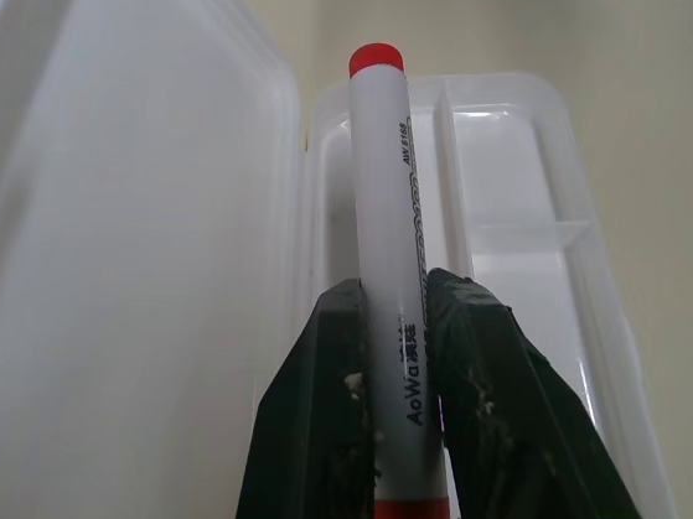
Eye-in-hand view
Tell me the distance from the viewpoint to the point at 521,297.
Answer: Around 5.8in.
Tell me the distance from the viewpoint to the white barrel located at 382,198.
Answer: Around 3.9in.
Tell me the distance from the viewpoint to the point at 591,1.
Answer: Around 7.9in.
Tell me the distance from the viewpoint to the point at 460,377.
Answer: Around 2.8in.
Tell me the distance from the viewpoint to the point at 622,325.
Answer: Around 5.6in.
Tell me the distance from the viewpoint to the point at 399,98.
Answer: Around 4.3in.
